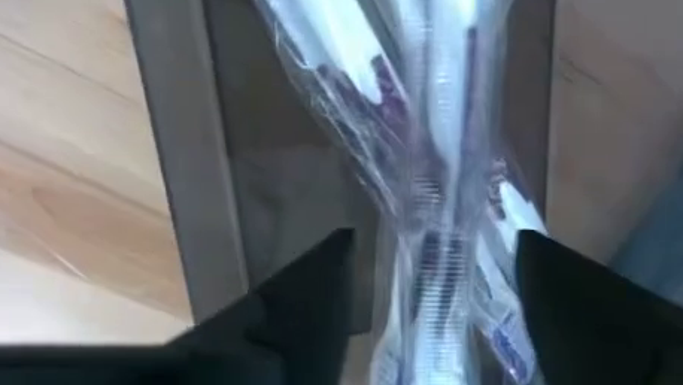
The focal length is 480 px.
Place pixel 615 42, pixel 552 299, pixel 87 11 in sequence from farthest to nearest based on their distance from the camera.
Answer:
pixel 615 42, pixel 87 11, pixel 552 299

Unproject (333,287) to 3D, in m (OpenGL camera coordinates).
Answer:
(-0.001, -0.016, -0.082)

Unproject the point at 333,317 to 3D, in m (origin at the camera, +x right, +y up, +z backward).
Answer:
(-0.001, -0.021, -0.085)

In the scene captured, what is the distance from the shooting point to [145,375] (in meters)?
0.038

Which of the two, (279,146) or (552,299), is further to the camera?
(279,146)

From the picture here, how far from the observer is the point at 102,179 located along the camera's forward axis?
0.553 ft

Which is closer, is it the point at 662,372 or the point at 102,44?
the point at 662,372

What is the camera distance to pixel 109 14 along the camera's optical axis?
0.150m

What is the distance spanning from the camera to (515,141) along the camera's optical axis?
7.13 inches

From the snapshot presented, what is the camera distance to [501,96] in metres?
0.174

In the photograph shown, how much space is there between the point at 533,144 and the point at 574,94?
0.080ft

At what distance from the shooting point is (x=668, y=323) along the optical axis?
61mm

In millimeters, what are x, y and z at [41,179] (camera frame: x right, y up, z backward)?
(-96, 4, -166)

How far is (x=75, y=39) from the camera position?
0.152 metres

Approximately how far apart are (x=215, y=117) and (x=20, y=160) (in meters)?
0.062

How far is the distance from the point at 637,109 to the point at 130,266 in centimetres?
20.2

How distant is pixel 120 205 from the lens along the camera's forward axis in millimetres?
172

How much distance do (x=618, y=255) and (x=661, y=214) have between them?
2.6cm

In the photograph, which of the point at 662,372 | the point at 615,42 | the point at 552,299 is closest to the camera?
the point at 662,372

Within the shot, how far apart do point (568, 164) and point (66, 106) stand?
0.180 metres

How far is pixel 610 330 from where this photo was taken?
66 mm

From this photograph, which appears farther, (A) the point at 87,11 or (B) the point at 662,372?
(A) the point at 87,11

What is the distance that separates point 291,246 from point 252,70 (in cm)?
6.6
